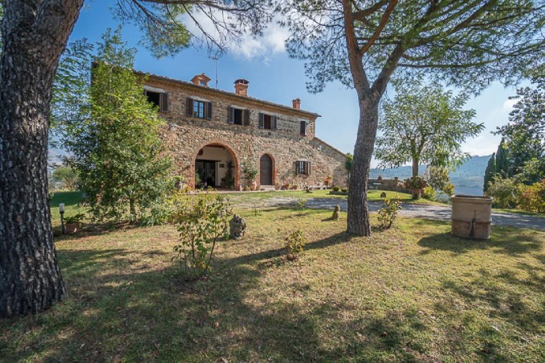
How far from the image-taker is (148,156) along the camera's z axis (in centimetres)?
571

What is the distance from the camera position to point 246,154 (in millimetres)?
16516

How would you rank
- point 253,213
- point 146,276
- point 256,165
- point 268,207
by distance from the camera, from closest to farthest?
point 146,276, point 253,213, point 268,207, point 256,165

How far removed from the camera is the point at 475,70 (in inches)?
232

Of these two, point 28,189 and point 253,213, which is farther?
point 253,213

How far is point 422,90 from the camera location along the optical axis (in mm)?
12297

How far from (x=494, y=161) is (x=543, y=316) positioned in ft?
114

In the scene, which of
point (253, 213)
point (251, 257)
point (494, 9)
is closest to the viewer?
point (251, 257)

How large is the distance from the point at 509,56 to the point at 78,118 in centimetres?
1019

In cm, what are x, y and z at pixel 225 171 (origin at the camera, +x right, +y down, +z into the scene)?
(-361, -74, 1808)

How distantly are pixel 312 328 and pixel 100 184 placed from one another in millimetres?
5190

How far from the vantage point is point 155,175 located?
5703 millimetres

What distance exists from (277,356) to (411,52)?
23.6 ft

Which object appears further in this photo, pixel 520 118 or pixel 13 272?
pixel 520 118

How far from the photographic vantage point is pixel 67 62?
539 centimetres

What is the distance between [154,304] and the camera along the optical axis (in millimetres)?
2387

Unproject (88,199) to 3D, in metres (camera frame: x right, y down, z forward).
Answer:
(-3.92, 0.38, 5.00)

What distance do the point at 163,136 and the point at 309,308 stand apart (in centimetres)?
1290

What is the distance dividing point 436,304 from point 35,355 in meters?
3.56

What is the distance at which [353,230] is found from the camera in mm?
4973

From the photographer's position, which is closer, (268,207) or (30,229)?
(30,229)

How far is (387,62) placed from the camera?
5.12m

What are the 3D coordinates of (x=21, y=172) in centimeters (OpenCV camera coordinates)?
(-214, -8, 199)
